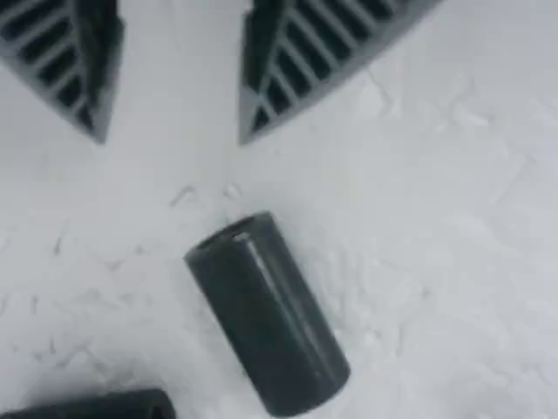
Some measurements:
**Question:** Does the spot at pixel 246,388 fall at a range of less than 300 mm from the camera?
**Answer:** Yes.

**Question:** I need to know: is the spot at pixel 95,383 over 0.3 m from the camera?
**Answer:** No.

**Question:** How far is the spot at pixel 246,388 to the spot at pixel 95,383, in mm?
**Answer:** About 55 mm.

